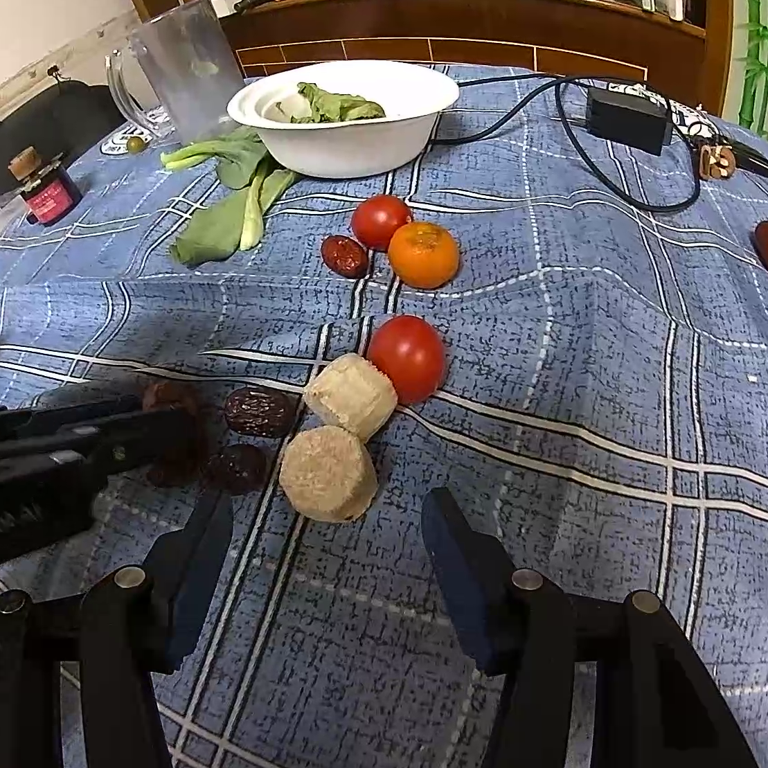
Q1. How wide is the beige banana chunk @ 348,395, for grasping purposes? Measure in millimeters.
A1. 28mm

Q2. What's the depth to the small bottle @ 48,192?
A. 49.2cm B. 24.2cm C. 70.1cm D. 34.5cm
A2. D. 34.5cm

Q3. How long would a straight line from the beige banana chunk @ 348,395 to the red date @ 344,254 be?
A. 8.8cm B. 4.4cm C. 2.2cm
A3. A. 8.8cm

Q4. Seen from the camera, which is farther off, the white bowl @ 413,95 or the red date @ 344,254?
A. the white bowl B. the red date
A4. A. the white bowl

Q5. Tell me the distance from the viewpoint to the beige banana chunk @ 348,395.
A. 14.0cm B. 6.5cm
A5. A. 14.0cm

